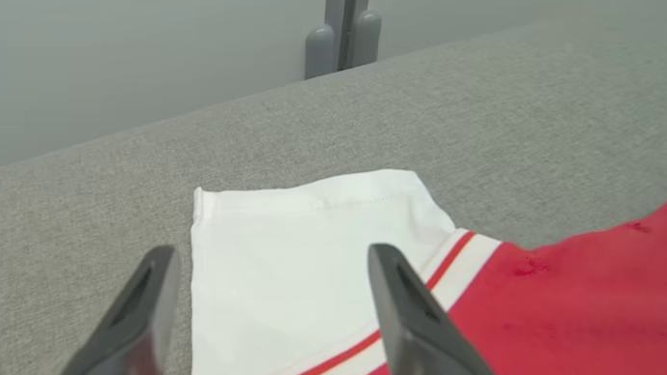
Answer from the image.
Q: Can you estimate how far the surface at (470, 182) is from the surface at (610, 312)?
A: That's roughly 9.1 cm.
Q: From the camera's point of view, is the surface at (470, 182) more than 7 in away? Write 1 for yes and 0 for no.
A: 1
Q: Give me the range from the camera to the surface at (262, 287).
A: Somewhere near 21.8 cm.
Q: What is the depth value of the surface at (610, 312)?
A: Looks like 21.6 cm.
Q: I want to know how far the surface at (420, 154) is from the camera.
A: About 28.8 cm.
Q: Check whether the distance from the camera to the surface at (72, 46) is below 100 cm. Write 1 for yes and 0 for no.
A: 1
